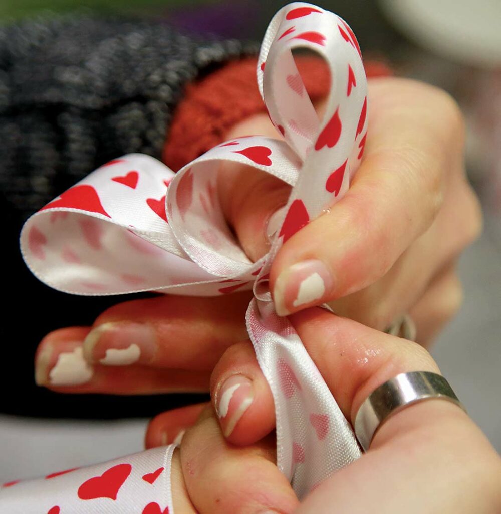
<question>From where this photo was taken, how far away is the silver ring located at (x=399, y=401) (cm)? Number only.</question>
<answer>17.5</answer>
